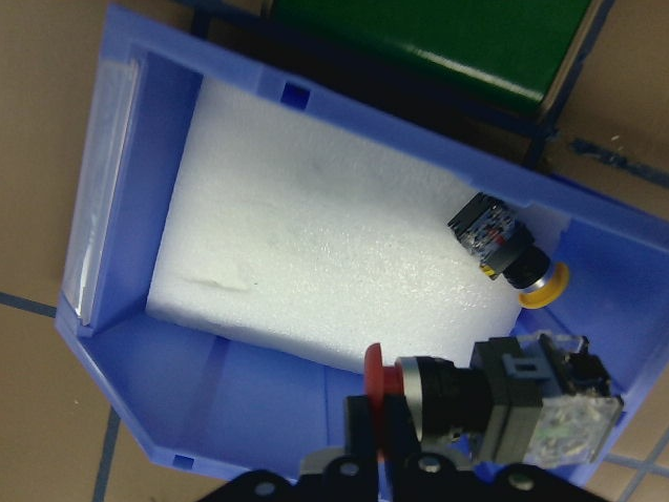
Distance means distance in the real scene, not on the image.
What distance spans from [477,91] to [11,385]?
0.423 metres

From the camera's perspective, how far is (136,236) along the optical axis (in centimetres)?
30.1

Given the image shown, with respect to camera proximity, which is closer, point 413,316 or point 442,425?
point 442,425

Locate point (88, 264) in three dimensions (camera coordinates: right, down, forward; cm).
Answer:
(-13.5, 0.7, 26.8)

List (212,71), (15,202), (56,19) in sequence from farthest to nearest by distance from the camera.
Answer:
(15,202) → (56,19) → (212,71)

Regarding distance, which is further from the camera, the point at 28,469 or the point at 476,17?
the point at 28,469

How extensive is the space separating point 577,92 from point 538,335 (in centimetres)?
21.8

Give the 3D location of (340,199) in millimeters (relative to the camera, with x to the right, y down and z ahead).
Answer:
(4, -35, 331)

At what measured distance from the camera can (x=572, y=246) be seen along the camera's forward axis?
1.050ft

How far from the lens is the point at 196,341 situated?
35.4 centimetres

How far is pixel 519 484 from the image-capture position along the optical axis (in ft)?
0.338

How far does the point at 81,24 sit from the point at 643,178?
0.402 meters

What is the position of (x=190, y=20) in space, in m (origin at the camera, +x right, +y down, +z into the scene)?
(-0.091, -0.146, 0.308)

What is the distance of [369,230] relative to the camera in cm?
33.7

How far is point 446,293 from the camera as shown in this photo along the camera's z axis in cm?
34.6

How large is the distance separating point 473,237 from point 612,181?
122 millimetres

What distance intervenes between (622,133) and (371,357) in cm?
28.1

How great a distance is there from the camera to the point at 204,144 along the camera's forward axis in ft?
1.043

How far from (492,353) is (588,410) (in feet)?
0.125

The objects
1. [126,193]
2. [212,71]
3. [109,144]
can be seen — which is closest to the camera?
[212,71]

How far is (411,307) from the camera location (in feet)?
1.155

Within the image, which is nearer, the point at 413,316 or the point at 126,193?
the point at 126,193

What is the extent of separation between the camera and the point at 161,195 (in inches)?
12.32
